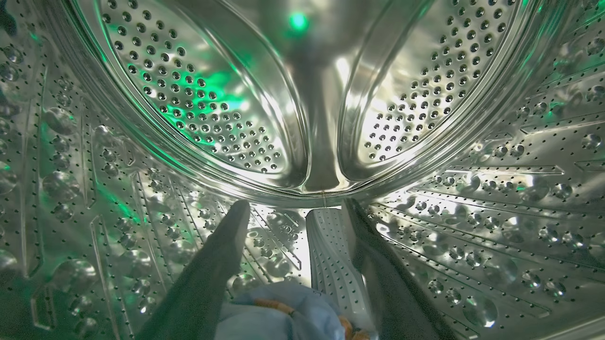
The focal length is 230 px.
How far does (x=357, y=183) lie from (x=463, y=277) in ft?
0.595

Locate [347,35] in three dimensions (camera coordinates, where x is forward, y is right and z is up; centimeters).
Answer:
(24.8, 5.0, 13.8)

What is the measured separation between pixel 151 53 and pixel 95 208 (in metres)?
0.189

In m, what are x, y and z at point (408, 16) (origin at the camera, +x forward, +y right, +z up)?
(0.242, 0.115, 0.156)

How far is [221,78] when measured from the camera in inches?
11.66

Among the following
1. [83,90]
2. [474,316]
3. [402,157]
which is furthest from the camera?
[402,157]

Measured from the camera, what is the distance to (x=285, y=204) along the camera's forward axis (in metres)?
0.368

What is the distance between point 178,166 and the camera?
13.18 inches

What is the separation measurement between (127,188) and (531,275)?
1.347 feet

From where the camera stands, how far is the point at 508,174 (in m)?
0.250

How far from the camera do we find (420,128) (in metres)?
0.334

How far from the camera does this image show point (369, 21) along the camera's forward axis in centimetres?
24.0

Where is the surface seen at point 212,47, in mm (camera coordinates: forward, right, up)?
(273, -104, 138)

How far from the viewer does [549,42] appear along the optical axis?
232mm

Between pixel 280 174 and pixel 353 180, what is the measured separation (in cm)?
11.8

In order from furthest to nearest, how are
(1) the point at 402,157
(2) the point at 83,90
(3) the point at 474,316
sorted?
(1) the point at 402,157 → (2) the point at 83,90 → (3) the point at 474,316

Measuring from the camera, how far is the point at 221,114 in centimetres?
32.6

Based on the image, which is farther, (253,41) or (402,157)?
(402,157)

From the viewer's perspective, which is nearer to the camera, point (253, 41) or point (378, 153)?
point (253, 41)

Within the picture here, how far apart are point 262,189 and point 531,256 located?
0.325 metres

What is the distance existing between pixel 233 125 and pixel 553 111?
0.373m

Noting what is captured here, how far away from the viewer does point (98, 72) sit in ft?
0.900
